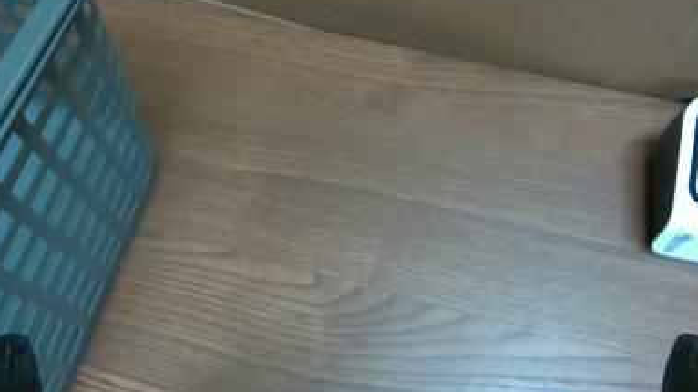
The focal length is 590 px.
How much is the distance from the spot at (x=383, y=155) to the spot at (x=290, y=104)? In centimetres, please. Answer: A string stretched from the spot at (x=383, y=155) to the spot at (x=290, y=104) would measure 10.8 cm.
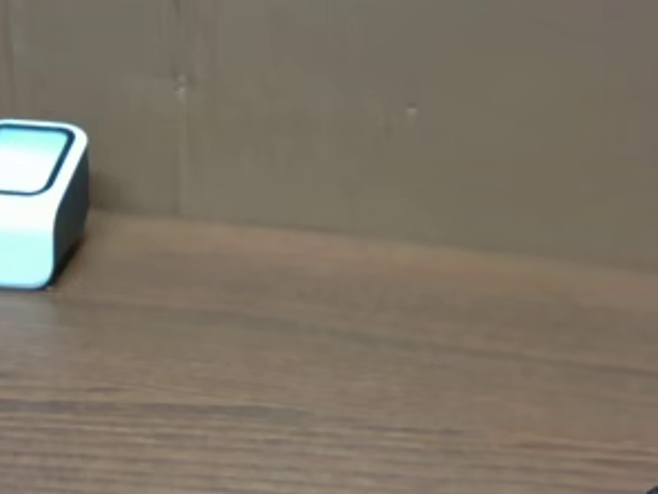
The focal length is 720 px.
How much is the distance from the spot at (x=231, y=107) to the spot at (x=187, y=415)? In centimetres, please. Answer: A string stretched from the spot at (x=231, y=107) to the spot at (x=187, y=415) would measure 29.6 cm.
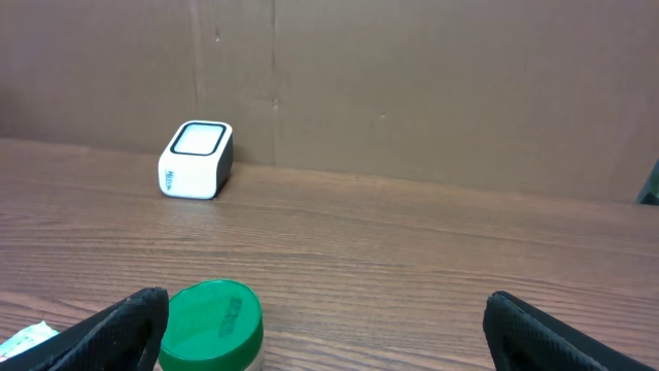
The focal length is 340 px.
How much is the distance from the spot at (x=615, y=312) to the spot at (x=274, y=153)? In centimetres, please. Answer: A string stretched from the spot at (x=615, y=312) to the spot at (x=274, y=153) would measure 53.8 cm.
